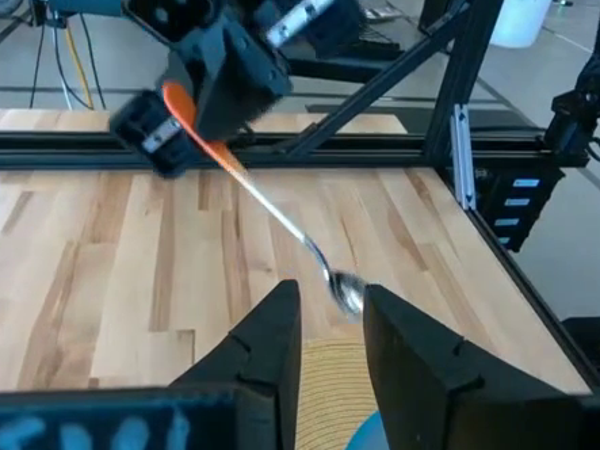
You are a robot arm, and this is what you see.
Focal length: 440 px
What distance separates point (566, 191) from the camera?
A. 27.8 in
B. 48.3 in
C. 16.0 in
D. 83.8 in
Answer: D
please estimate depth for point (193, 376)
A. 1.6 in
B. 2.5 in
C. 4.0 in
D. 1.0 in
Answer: B
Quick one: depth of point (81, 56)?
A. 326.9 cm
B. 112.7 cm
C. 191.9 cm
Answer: B
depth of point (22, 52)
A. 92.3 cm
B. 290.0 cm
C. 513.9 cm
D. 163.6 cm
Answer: B
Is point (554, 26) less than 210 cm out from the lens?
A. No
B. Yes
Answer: A
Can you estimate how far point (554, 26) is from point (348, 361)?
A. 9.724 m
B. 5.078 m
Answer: B
